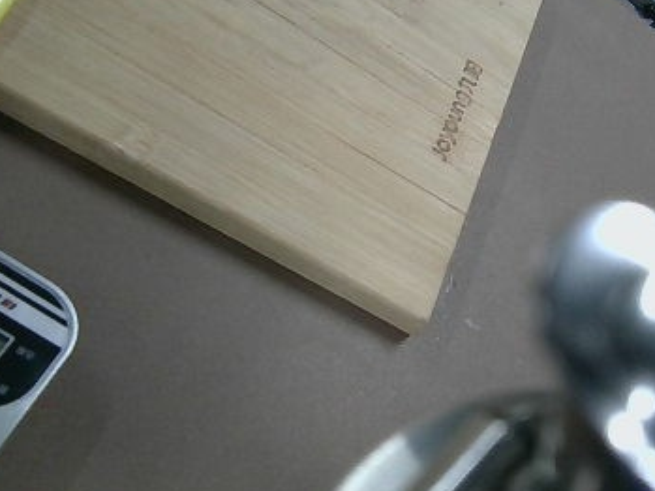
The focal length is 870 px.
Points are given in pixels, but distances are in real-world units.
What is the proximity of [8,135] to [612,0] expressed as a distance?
1.250 ft

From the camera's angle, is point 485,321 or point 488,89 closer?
point 485,321

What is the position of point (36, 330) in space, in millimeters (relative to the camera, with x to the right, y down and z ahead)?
(-99, 29, 309)

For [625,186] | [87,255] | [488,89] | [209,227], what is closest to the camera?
[87,255]

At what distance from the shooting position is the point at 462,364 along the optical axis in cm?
39.3

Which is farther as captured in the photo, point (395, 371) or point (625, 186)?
point (625, 186)

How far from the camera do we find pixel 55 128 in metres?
0.356

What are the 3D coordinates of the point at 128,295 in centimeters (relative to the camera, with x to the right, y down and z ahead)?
(-7.7, 2.0, 34.9)

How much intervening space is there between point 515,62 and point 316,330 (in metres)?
0.196

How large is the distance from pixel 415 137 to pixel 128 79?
132mm

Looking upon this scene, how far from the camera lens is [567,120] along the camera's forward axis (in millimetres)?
487

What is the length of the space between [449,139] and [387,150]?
0.037 m

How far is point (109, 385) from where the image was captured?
1.087 feet

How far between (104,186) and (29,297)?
6.7cm

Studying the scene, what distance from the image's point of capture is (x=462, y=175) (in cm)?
41.7

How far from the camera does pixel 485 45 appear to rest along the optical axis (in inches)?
18.16

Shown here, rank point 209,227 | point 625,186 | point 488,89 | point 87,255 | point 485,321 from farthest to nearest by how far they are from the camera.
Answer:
point 625,186 > point 488,89 > point 485,321 > point 209,227 > point 87,255

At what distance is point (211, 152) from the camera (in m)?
0.371

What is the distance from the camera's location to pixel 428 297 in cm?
38.1

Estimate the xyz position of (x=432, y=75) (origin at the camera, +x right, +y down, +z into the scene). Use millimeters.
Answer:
(53, -86, 437)

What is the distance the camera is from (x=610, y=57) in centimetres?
52.6

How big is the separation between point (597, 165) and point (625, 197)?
0.080 feet

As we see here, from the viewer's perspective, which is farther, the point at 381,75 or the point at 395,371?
the point at 381,75
